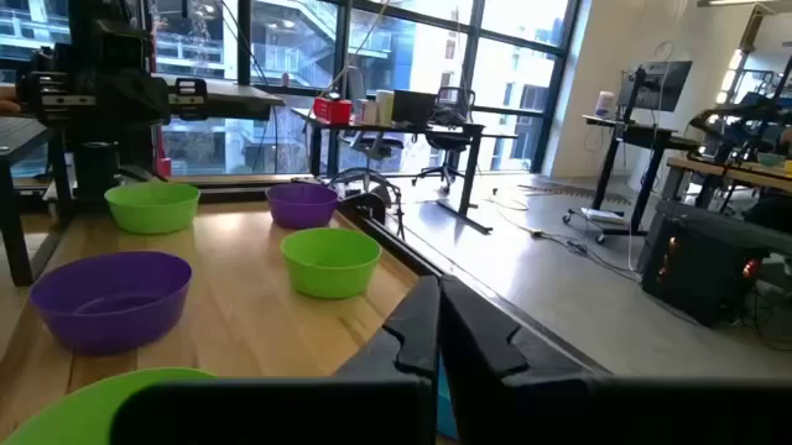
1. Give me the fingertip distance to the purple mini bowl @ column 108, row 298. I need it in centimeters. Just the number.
41.3
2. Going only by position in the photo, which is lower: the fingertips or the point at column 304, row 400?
The point at column 304, row 400
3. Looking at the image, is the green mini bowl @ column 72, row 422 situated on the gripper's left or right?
left
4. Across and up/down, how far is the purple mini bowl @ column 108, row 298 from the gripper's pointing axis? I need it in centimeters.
left by 30.0 / down by 15.0
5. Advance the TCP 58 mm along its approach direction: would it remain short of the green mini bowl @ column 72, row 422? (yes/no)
Yes
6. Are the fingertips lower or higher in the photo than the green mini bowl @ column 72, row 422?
Higher
